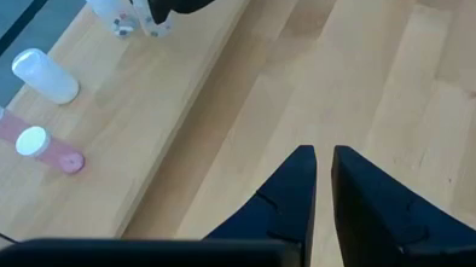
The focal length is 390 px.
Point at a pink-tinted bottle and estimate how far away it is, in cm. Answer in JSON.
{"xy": [39, 146], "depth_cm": 32.8}
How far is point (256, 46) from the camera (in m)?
0.481
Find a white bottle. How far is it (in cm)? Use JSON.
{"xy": [41, 74], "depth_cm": 38.1}
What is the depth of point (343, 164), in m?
0.090
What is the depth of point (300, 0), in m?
0.508
